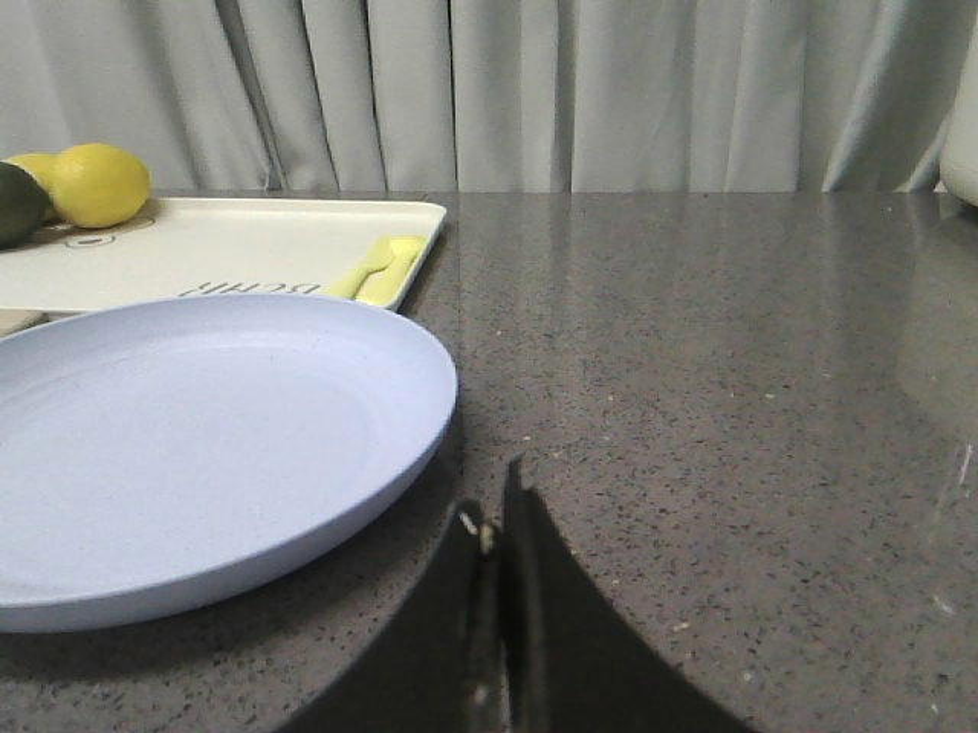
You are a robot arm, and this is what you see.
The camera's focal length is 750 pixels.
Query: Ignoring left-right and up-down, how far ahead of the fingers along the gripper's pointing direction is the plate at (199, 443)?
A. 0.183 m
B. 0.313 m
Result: A
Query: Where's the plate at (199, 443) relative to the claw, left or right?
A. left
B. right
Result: A
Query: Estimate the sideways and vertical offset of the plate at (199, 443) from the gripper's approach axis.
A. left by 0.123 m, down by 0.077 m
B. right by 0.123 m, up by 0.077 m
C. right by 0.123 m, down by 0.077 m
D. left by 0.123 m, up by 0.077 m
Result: A
